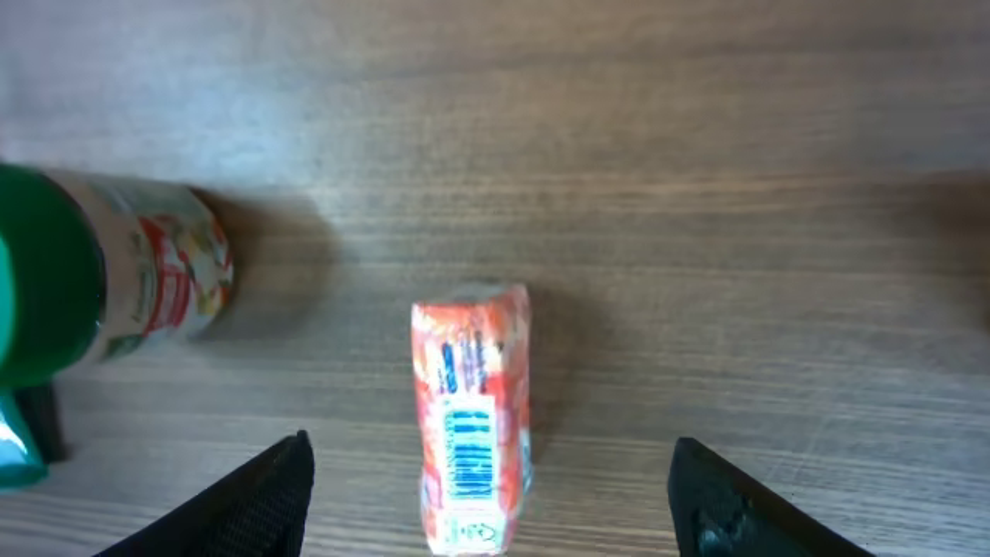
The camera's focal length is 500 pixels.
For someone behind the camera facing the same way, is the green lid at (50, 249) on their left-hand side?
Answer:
Yes
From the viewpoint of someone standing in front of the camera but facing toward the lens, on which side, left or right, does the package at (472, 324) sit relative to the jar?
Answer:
Left
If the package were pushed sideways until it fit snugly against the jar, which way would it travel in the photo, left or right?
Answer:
Left
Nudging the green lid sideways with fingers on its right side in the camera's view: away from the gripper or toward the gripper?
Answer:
Away from the gripper
